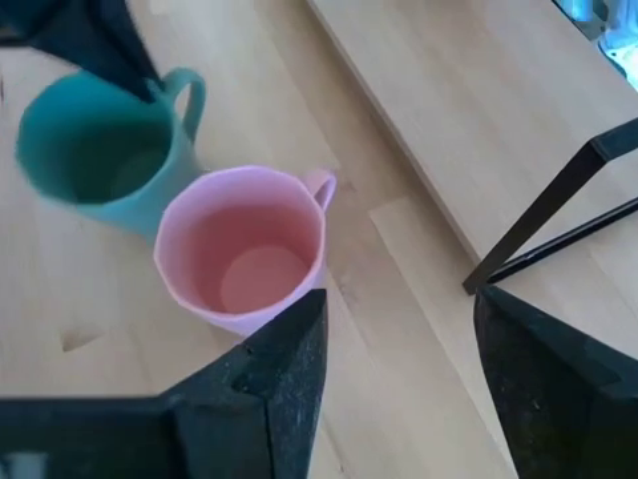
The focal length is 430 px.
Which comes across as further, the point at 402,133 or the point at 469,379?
the point at 402,133

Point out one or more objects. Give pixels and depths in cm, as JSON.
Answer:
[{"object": "pink mug", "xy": [242, 260], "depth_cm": 32.7}]

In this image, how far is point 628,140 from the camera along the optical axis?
0.15 m

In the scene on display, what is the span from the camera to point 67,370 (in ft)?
0.99

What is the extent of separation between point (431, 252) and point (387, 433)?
132mm

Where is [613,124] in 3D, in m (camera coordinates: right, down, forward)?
(0.226, -0.089, 0.312)

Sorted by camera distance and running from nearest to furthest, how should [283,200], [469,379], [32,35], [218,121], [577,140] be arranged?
[32,35]
[283,200]
[469,379]
[577,140]
[218,121]

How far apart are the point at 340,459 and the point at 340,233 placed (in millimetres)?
157

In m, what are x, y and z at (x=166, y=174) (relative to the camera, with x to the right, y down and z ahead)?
(-0.085, -0.036, 0.253)

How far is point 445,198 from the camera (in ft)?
0.97

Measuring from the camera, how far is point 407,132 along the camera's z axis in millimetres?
320

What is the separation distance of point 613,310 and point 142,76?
349 mm

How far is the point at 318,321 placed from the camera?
0.292ft

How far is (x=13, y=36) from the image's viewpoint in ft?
0.67

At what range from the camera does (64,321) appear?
31.7cm

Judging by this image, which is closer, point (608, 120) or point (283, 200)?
point (283, 200)

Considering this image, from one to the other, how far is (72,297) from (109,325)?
0.120ft

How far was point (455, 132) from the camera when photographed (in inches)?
12.50
